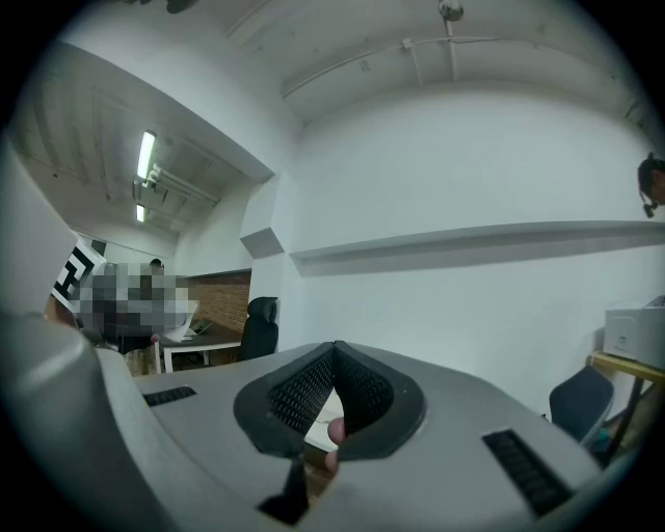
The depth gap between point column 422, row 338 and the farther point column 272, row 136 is 37.1 centimetres.
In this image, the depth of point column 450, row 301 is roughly 69.0 centimetres.
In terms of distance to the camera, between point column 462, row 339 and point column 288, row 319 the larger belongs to point column 288, row 319.
